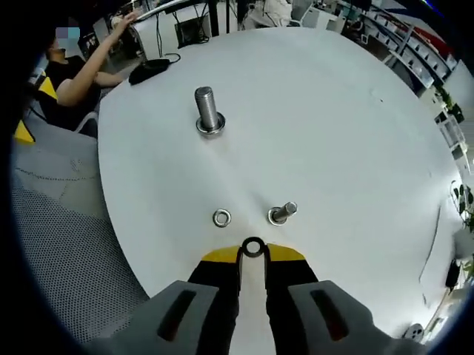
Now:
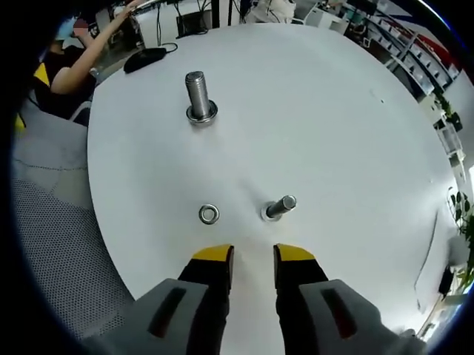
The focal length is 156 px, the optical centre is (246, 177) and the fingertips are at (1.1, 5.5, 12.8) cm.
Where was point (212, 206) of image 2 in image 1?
[225, 211]
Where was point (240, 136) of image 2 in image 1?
[246, 145]
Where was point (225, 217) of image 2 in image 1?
[236, 221]
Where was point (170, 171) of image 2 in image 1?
[183, 180]
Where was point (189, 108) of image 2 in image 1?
[199, 120]
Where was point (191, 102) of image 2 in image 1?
[200, 115]
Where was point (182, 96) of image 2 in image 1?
[189, 107]
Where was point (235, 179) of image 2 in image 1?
[242, 186]
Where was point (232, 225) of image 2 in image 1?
[242, 228]
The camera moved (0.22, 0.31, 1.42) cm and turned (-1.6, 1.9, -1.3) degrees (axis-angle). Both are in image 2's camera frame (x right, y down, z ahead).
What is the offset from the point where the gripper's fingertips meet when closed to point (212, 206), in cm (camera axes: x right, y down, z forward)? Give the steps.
Same point in image 1: (225, 211)
Lens distortion: small
Without the rotation = (225, 211) rotated by (1.6, -1.9, 1.3) degrees = (219, 206)
Parallax in x = 219 - 212 = 7 px, too small to triangulate
Depth by eye ≈ 14.3 cm
Right of the camera ≈ -3.2 cm
Down from the camera ≈ 2.8 cm
From the fingertips = (right, down, depth) - fingertips = (-3.2, 2.8, 14.3) - (1.1, 5.5, 12.8) = (-4.3, -2.7, 1.5) cm
Would closing now pinch that exact spot? no
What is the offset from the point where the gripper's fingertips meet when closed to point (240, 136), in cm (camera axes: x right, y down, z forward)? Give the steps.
Same point in image 1: (246, 145)
Lens distortion: small
Without the rotation = (246, 145) rotated by (1.6, -1.9, 1.3) degrees = (242, 140)
Parallax in y = 140 - 136 = 4 px, too small to triangulate
Depth by eye ≈ 17.0 cm
Right of the camera = (x - centre x) × depth / focal length = (240 - 246) × 17.0 / 156 = -0.7 cm
Down from the camera = (y - centre y) × depth / focal length = (136 - 177) × 17.0 / 156 = -4.5 cm
From the fingertips = (right, down, depth) - fingertips = (-0.7, -4.5, 17.0) - (1.1, 5.5, 12.8) = (-1.8, -10.0, 4.2) cm
Would closing now pinch that exact spot? no
